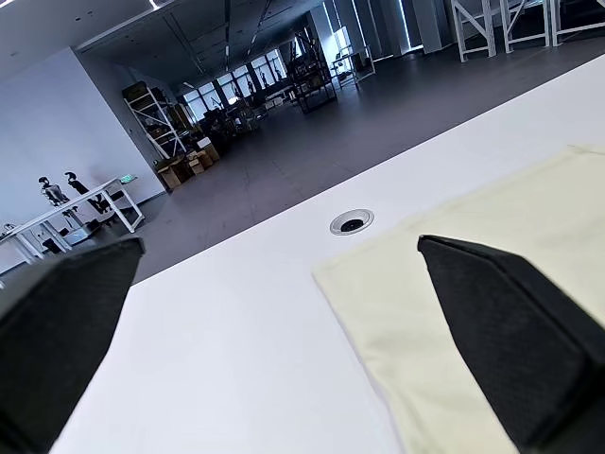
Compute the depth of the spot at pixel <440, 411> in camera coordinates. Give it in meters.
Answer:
0.180
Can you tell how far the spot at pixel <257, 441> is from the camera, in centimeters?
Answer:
21.3
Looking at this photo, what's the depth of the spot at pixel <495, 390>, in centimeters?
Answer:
6.3
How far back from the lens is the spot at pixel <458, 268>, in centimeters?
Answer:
7.7
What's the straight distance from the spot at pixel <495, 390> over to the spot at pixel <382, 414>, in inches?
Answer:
6.1
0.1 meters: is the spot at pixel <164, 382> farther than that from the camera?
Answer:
yep
